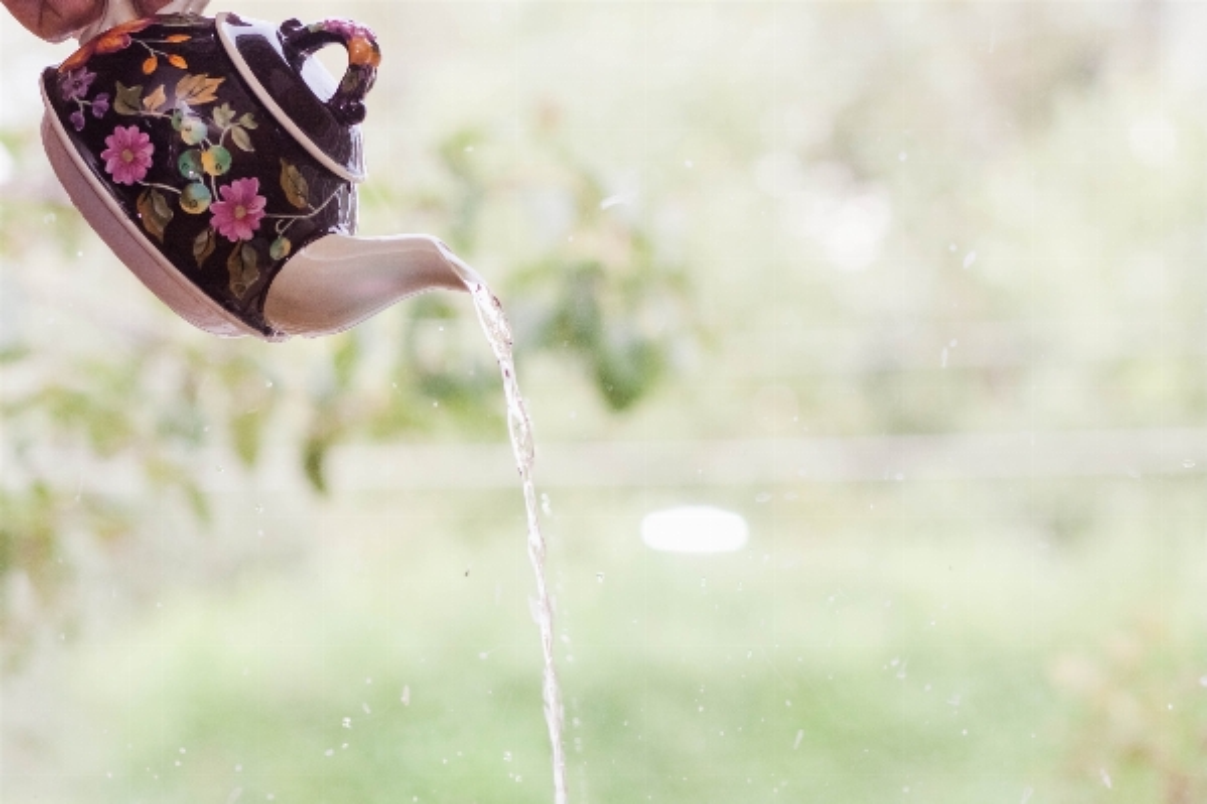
Q: If I'm looking through this camera, how far away is pixel (142, 3), in metres?
A: 0.848
Q: How far back from the lens is pixel (216, 45), in metres?
A: 0.807
Q: What's the range from the camera to the teapot lid at pixel (307, 83), in metres?
A: 0.813
Q: distance from camera to the teapot spout at pixel (359, 281), in metres?
A: 0.806
Q: How far is pixel (218, 164) from where the picture was taken, in metres?
A: 0.802
Q: Say how far the teapot spout at pixel (359, 281) is from pixel (252, 55). Answer in metres.
A: 0.097
Q: What's the range from the camera to pixel (252, 55), in metres?
A: 0.806
